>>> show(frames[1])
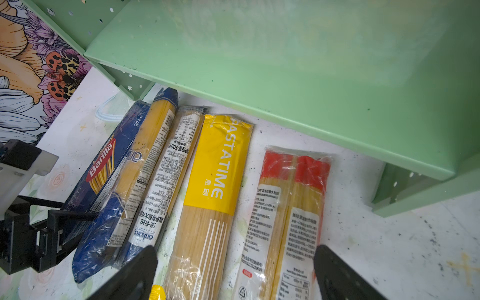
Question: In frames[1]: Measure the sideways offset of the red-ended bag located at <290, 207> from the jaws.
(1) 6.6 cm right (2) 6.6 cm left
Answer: (1) 6.6 cm right

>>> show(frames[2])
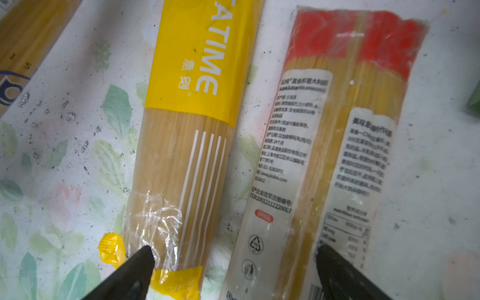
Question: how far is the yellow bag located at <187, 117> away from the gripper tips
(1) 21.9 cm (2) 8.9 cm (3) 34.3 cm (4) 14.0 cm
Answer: (2) 8.9 cm

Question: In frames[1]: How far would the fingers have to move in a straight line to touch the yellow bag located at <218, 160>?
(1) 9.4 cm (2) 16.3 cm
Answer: (2) 16.3 cm

